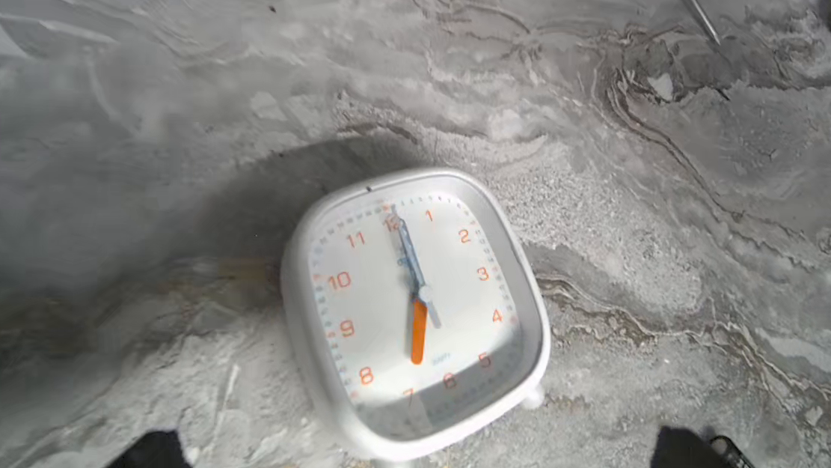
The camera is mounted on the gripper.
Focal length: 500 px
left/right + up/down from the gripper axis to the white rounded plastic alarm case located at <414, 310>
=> left: 0.3 cm / down: 3.6 cm
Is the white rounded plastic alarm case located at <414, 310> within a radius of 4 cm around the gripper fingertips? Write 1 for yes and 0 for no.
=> 0
